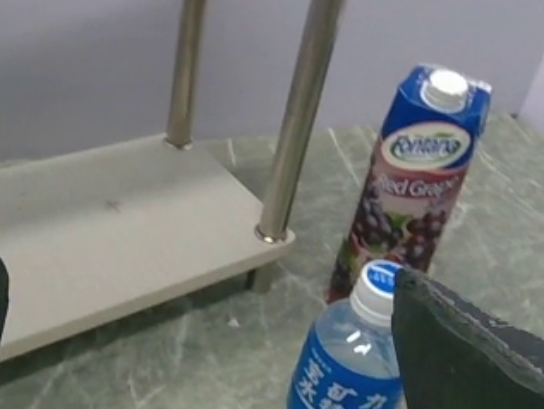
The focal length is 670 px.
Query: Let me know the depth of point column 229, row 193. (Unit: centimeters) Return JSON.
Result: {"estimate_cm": 63.9}
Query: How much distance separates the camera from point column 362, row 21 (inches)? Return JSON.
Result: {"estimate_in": 33.2}
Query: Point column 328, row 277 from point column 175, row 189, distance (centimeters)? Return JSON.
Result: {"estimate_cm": 17.4}
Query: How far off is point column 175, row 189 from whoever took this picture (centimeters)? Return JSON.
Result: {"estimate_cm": 62.7}
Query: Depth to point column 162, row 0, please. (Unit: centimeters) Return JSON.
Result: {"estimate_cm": 70.3}
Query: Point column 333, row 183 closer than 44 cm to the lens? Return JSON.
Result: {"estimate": false}
